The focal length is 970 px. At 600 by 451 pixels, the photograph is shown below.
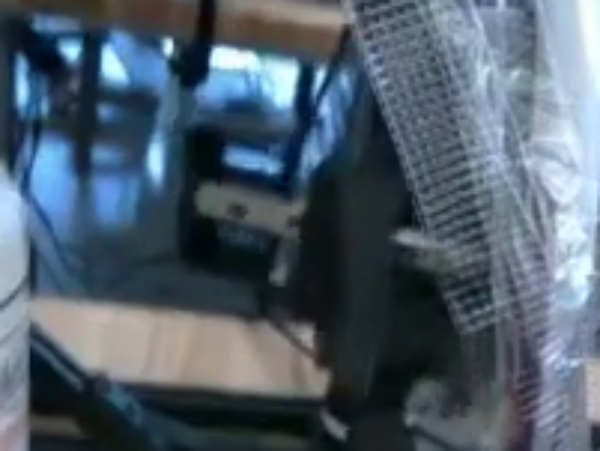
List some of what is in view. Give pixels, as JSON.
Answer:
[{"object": "clear wrapper", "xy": [535, 109]}]

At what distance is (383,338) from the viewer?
55.2 cm

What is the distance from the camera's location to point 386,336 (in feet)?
1.812

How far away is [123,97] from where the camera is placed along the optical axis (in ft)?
9.631

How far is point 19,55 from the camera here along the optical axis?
1539 millimetres

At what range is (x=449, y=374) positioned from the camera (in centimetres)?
57.4

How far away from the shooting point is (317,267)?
54.9cm

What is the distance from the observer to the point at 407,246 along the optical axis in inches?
20.46

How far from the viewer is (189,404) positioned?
2.033ft
